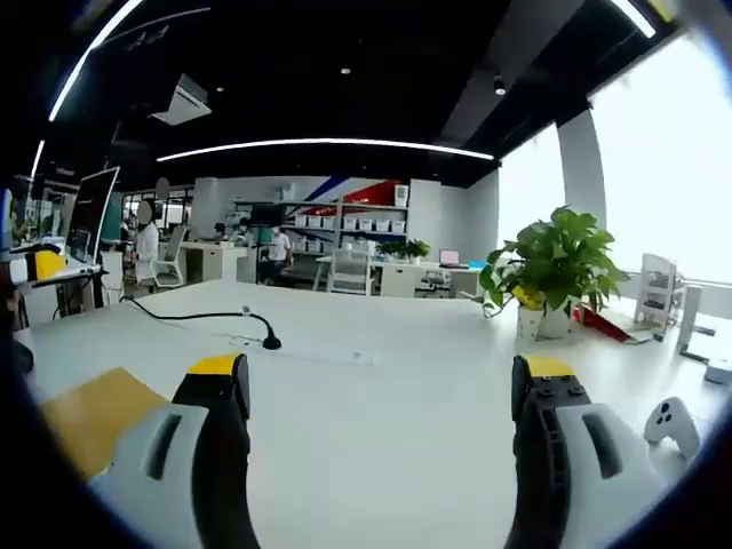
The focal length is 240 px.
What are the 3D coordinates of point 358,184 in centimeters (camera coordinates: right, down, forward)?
(-41.0, -165.1, 545.1)

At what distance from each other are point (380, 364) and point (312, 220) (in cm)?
531.3

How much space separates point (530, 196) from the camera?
2.88 metres

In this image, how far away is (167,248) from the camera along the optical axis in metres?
1.92

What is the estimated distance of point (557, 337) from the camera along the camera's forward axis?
1.643 ft

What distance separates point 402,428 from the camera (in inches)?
9.25

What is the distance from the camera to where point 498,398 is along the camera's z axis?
11.16 inches

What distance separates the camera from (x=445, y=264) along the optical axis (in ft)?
10.88

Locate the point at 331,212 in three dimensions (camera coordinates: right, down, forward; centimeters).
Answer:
(-103.7, -100.7, 545.5)

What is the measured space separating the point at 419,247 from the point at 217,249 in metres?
2.98

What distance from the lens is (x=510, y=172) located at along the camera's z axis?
3402mm

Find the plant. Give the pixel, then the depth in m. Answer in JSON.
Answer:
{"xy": [549, 275], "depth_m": 0.502}

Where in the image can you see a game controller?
(673, 426)

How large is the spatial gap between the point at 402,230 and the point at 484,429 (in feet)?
17.19

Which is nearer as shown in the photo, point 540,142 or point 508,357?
point 508,357

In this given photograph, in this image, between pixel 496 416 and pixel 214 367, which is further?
pixel 496 416

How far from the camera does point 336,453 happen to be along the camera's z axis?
18.5 centimetres

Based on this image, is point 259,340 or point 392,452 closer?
point 392,452

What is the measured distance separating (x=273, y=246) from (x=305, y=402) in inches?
166.47

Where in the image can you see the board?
[97,418]
